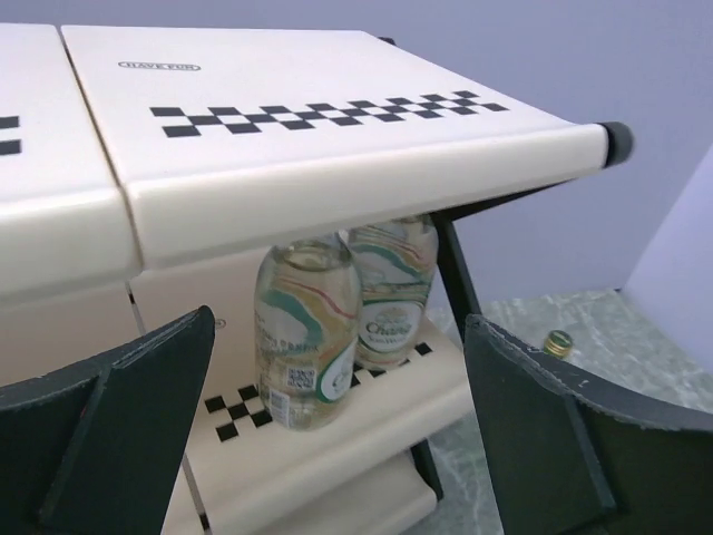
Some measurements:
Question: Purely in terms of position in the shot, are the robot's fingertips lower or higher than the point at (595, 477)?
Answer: Higher

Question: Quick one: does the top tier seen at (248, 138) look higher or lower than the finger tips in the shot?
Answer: Higher

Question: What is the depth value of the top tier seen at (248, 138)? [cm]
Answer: 16.8 cm

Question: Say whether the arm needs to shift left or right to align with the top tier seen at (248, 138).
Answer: Left

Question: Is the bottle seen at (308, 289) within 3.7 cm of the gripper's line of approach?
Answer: No

